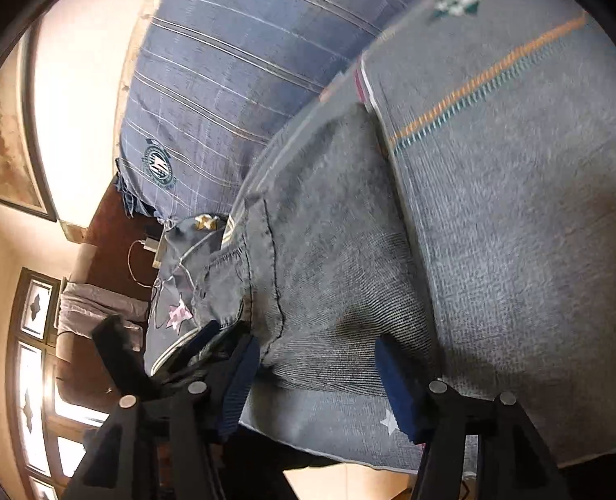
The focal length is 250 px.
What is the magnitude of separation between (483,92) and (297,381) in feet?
0.744

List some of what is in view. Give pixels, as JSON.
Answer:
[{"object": "window", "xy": [36, 372]}]

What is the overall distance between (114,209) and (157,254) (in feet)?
0.958

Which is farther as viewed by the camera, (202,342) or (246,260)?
(246,260)

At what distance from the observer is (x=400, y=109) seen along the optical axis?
152 millimetres

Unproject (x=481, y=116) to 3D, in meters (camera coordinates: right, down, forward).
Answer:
(0.089, -0.073, 0.095)

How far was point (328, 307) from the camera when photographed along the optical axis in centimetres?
15.5

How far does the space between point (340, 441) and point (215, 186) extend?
625mm

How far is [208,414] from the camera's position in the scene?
6.2 centimetres

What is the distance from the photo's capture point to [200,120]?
0.478m

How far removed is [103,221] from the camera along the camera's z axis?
2.404 feet

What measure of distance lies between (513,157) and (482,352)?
87 millimetres

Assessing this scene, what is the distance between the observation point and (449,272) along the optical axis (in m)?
0.103

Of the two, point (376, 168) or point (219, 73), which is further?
point (219, 73)

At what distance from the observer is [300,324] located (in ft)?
0.580

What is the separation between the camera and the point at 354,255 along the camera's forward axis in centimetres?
14.2

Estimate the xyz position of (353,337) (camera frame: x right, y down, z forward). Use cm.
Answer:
(2.5, 4.9, 13.3)
